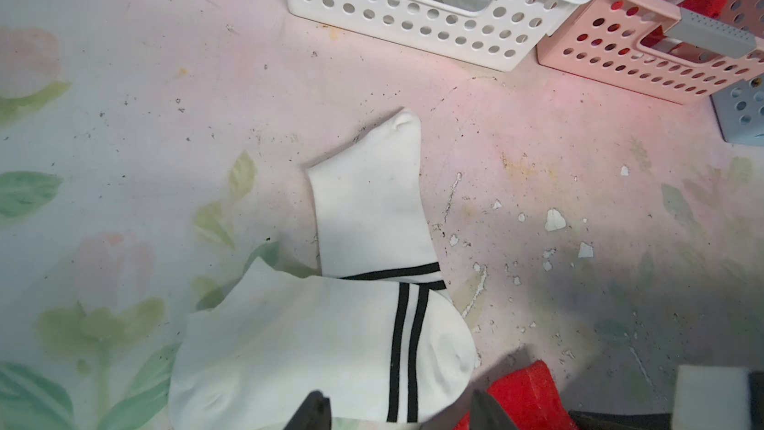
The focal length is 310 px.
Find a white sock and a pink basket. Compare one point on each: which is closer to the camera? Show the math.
White sock: at (292, 335), depth ~ 18.2 cm
Pink basket: at (596, 48), depth ~ 26.4 cm
Compare the depths: 18.2 < 26.4
Answer: white sock
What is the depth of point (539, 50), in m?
0.287
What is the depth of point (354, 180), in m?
0.209
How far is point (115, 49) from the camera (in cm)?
19.7
